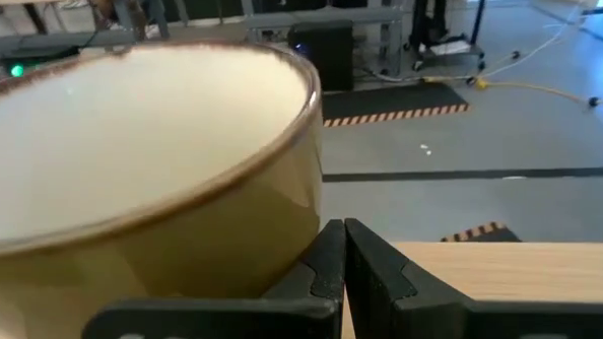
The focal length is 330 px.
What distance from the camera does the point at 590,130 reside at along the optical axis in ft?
6.42

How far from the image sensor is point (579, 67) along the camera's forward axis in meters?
2.63

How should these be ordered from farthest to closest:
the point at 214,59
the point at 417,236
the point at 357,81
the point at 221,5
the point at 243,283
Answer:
1. the point at 221,5
2. the point at 357,81
3. the point at 417,236
4. the point at 214,59
5. the point at 243,283

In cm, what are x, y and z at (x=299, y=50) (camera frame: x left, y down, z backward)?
(1.0, -89.9, -248.9)

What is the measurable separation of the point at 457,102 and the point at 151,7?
2.78 meters

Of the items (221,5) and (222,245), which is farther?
(221,5)

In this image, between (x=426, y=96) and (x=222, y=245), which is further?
(x=426, y=96)

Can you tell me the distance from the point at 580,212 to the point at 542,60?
1954 mm

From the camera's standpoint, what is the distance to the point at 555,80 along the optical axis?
97.63 inches

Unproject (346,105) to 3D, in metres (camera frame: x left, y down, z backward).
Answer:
(-0.336, -0.478, -2.441)

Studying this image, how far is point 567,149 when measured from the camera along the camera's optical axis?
71.72 inches

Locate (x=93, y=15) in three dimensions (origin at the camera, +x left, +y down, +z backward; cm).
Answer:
(156.1, -115.7, -250.5)

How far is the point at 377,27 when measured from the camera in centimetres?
288.1

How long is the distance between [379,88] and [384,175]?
1.09 m

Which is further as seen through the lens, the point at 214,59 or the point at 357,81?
the point at 357,81

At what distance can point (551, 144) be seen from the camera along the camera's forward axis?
1876mm

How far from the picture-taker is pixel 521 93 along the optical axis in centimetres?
237.1

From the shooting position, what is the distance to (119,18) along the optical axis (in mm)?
2527

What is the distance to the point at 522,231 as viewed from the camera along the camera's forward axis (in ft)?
4.58

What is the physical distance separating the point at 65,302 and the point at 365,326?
2.54 inches

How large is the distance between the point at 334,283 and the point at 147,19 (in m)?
3.79

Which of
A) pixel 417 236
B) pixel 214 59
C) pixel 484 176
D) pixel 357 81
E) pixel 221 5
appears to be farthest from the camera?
pixel 221 5
